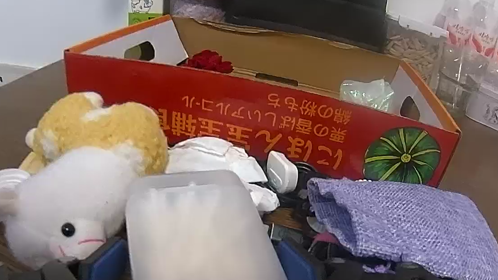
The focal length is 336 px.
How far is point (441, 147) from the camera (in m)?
0.196
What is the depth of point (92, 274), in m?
0.104
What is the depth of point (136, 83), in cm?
25.5
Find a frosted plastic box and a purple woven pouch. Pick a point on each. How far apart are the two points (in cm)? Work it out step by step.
Frosted plastic box: at (204, 245), depth ≈ 12.9 cm
Purple woven pouch: at (413, 222), depth ≈ 13.1 cm
Gap across the image ≈ 9.7 cm
Depth gap = 13.1 - 12.9 = 0.2 cm
Straight-line distance = √(gap across the image² + depth gap²) = √(9.7² + 0.2²) = 9.7 cm
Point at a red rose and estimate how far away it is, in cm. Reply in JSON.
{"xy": [210, 61], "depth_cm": 39.5}
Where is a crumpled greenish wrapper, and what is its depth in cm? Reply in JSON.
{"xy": [366, 94], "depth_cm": 29.4}
